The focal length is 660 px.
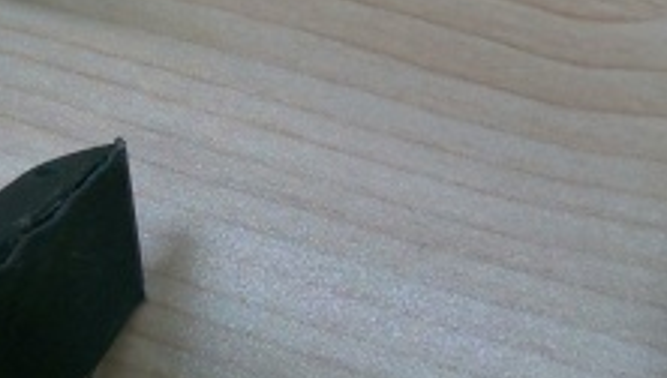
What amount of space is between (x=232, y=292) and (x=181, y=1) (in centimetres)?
5.5

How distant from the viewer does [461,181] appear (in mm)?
102

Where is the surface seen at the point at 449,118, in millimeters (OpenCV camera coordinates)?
(19, -12, 106)

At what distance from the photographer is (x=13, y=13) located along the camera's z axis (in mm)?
122

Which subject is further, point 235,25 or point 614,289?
point 235,25

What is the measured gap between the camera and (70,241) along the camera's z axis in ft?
0.233

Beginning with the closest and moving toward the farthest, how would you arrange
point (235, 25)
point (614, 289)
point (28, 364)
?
point (28, 364) < point (614, 289) < point (235, 25)

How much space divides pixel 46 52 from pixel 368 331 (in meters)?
0.074

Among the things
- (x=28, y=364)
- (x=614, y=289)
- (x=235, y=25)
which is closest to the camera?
(x=28, y=364)

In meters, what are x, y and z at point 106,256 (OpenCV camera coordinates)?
(-0.026, 0.007, 0.078)

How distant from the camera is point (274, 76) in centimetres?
11.2

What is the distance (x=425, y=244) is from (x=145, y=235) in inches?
1.67

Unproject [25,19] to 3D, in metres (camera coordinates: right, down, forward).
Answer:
(-0.055, -0.031, 0.121)

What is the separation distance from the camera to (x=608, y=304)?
0.304 feet

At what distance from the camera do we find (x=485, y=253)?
0.319 ft

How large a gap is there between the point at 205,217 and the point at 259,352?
0.88 inches

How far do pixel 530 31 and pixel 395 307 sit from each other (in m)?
0.054

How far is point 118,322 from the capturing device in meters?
0.084

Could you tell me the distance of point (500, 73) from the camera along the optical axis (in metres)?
0.108

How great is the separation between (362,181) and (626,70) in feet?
0.162

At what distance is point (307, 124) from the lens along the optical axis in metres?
0.108

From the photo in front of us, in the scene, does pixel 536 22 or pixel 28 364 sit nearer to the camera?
pixel 28 364
